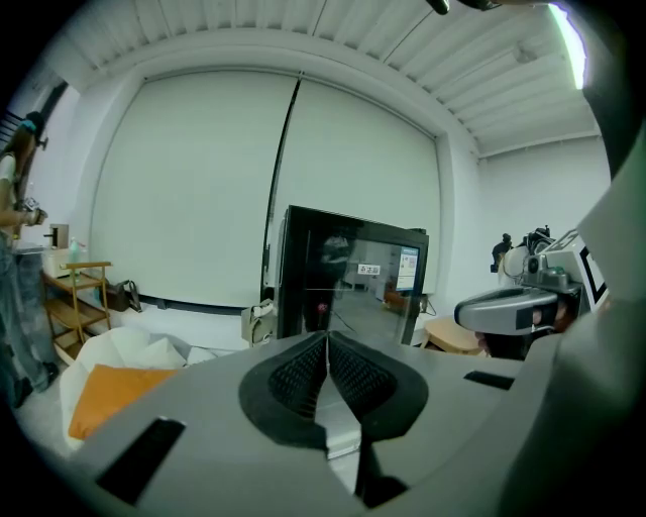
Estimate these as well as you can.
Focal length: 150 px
Q1. Now determine: the spot at (x=277, y=154) or the spot at (x=365, y=302), which is farther from the camera? Reply in plain English.
A1. That's the spot at (x=277, y=154).

Q2. Could you estimate how far the spot at (x=236, y=335) is from the camera? Reply in plain English.
A2. Approximately 0.862 metres.

Q3. Is the spot at (x=337, y=136) farther from the camera than the fridge at (x=348, y=273), or is it the other way around? Reply in plain English.
A3. The spot at (x=337, y=136) is the farther one.

Q4. Depth to the spot at (x=425, y=193), please. Reply in plain English.
A4. Around 1.388 metres.

Q5. Give me the depth of the spot at (x=421, y=309). Reply in plain English.
A5. 1.427 metres, roughly.

Q6. Camera distance of the spot at (x=414, y=153)? Reply in plain English.
A6. Around 1.334 metres.

Q7. Compute the norm of the vector from the fridge at (x=348, y=273) to the spot at (x=277, y=154). Reply in plain English.
A7. About 1.080 metres apart.

